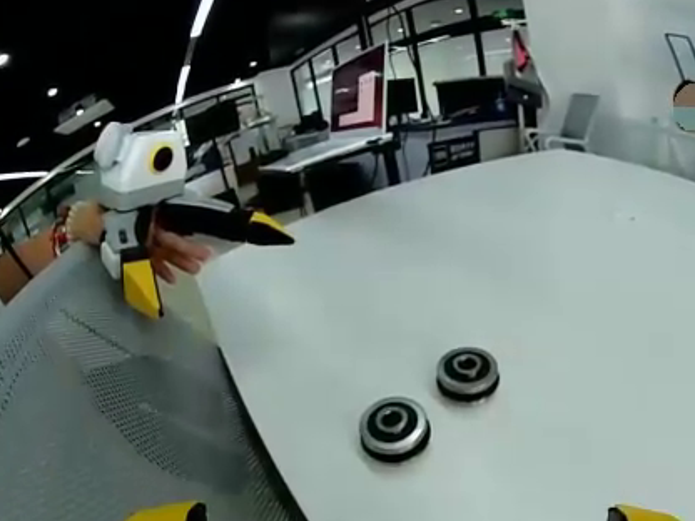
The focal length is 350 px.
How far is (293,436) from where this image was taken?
0.727 feet

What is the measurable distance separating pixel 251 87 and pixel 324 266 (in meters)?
5.334

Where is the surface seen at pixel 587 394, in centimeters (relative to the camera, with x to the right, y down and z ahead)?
(16.2, 8.6, 18.7)

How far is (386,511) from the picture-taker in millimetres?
156

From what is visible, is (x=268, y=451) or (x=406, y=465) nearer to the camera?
(x=406, y=465)

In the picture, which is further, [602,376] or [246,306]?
[246,306]

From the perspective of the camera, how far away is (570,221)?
45.3 centimetres

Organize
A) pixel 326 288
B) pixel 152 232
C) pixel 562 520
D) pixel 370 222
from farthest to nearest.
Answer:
1. pixel 370 222
2. pixel 326 288
3. pixel 152 232
4. pixel 562 520

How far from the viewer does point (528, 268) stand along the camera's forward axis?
1.158 ft

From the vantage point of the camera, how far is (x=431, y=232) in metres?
0.491

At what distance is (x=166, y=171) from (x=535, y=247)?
0.409 meters

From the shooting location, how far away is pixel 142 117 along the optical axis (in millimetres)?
4414

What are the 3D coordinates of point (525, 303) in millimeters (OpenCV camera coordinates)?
(163, 35, 297)

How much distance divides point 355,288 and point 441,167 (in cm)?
195.9

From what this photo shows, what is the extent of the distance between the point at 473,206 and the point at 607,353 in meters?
0.390

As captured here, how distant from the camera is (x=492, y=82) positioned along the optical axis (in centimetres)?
271.7

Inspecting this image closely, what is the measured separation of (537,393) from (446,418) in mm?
66

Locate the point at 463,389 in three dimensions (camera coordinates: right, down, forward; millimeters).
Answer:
(73, 81, 205)

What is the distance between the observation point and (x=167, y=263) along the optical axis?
1.076ft

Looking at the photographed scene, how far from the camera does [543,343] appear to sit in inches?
9.59

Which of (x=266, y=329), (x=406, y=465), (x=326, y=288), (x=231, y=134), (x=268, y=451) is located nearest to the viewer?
(x=406, y=465)

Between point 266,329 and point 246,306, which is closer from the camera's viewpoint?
point 266,329

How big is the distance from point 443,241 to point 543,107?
2.347 metres
